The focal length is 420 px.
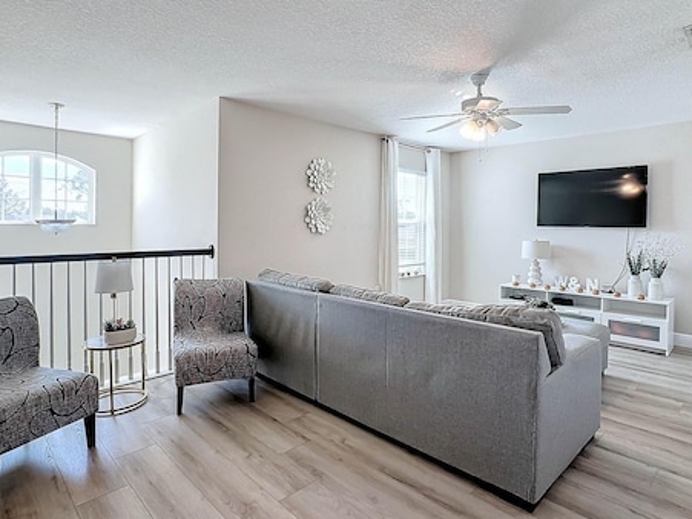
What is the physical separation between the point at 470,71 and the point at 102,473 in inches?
137

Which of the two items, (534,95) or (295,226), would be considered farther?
(295,226)

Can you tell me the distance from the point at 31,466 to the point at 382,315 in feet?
6.97

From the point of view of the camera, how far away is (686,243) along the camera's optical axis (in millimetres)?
4605

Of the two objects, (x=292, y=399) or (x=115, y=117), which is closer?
(x=292, y=399)

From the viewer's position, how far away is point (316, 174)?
4.76m

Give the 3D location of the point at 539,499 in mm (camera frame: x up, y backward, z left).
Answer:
(-1142, -2137, -936)

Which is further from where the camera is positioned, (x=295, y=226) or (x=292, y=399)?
(x=295, y=226)

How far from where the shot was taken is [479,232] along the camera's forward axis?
649cm

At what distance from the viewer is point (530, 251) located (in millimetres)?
5476

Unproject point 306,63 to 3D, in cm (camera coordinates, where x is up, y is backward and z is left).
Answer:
(146, -300, 29)

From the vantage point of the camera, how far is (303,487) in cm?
229

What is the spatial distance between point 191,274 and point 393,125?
2806mm

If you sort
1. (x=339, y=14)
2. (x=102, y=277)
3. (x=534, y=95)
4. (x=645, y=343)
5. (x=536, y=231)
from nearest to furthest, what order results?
1. (x=339, y=14)
2. (x=102, y=277)
3. (x=534, y=95)
4. (x=645, y=343)
5. (x=536, y=231)

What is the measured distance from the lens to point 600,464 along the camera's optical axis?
249 cm

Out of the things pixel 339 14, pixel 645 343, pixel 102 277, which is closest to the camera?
pixel 339 14

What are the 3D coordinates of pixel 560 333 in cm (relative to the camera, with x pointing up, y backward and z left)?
(-37, -219, -111)

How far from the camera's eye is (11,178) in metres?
5.02

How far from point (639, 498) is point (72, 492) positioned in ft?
9.28

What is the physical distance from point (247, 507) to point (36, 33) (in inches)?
117

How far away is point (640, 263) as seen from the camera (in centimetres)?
481

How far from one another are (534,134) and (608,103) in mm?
1445

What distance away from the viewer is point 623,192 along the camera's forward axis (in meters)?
4.89
